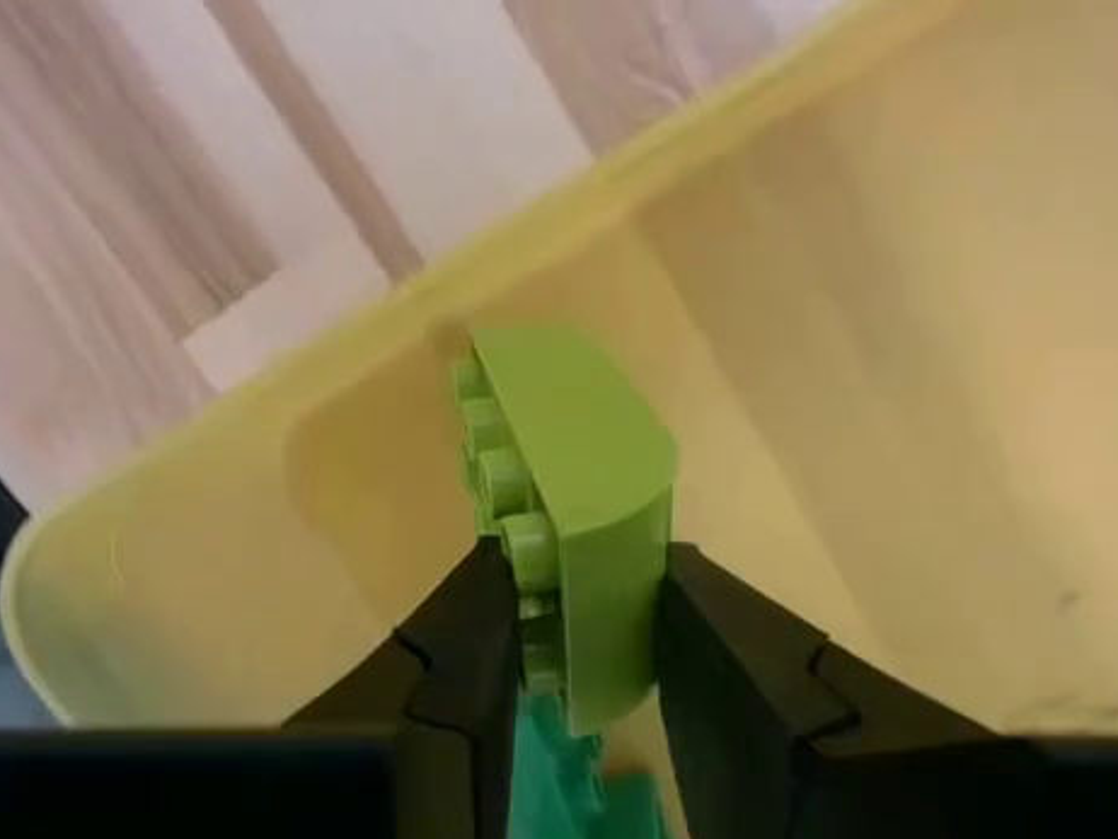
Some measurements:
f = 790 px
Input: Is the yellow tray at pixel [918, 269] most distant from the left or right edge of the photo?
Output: Left.
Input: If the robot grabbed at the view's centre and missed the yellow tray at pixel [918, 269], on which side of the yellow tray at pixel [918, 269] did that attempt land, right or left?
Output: Left.
